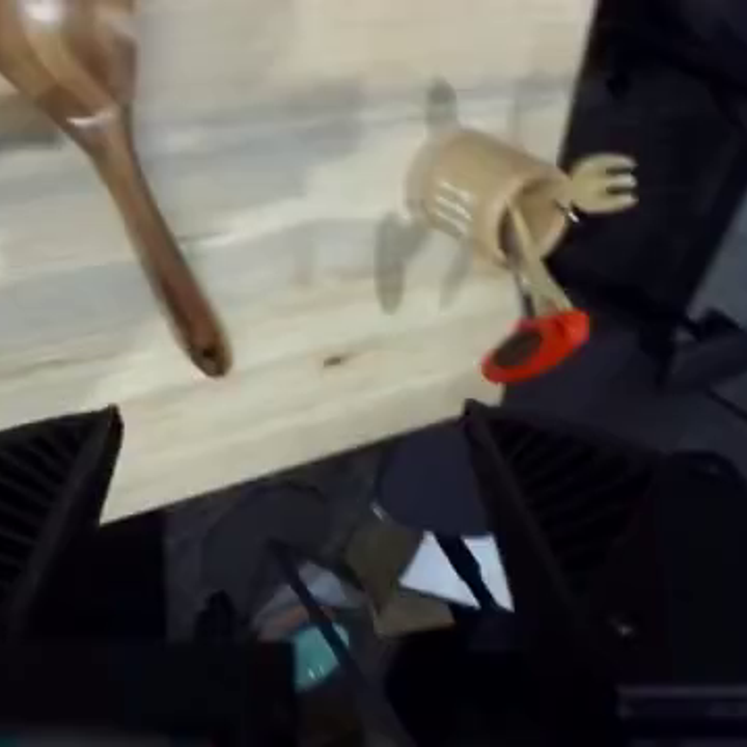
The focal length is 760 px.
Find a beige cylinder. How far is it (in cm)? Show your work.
Pixel: (474, 177)
Edges: (416, 158), (562, 232)
Apparent size = sqrt((562 - 416)^2 + (232 - 158)^2) = 164 px
Real size: about 9.0 cm
Depth = focal length * real size / apparent size = 760 * 9.0 / 164 = 41.7 cm
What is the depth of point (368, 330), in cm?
47.4
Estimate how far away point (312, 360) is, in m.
0.465
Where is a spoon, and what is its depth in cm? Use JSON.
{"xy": [54, 42], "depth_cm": 28.9}
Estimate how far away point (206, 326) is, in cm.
39.6
